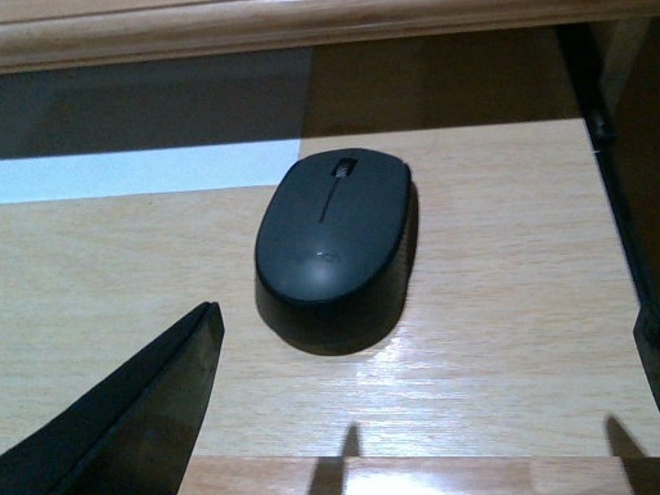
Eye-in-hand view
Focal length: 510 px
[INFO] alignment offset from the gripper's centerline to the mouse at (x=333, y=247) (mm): left by 23, then down by 40
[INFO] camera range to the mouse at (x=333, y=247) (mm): 190
